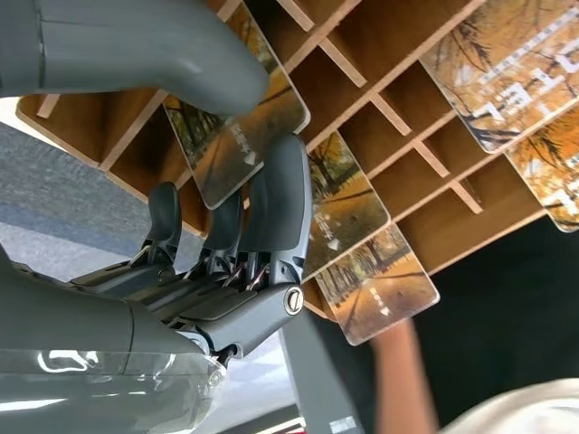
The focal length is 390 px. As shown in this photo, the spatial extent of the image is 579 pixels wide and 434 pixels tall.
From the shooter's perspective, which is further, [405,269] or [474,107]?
[405,269]

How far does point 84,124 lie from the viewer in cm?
16.1

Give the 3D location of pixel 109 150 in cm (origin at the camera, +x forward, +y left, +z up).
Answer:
(15.6, 7.1, 2.6)

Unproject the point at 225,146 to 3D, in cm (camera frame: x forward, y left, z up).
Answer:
(13.8, 2.2, 2.5)

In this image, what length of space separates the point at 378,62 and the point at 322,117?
2.6 cm

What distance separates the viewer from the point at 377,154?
5.81 inches

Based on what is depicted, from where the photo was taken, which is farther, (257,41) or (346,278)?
(346,278)

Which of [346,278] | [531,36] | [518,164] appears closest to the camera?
[531,36]

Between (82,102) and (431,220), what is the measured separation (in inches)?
6.29

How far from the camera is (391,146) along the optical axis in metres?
0.144

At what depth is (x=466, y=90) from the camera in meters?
0.127

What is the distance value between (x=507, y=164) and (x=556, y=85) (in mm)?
49

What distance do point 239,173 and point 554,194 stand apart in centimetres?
11.7

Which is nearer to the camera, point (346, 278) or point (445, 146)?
point (445, 146)

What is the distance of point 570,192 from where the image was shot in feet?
0.457

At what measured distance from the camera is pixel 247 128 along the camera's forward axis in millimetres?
131

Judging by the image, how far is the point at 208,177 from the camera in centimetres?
14.3

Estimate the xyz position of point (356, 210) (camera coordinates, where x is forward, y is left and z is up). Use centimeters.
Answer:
(15.0, -2.6, 0.3)

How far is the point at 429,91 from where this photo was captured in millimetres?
138

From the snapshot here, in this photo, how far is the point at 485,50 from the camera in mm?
124

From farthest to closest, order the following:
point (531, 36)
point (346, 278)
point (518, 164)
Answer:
1. point (346, 278)
2. point (518, 164)
3. point (531, 36)

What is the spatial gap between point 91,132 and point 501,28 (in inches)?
6.12

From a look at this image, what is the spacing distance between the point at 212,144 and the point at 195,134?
0.010 metres
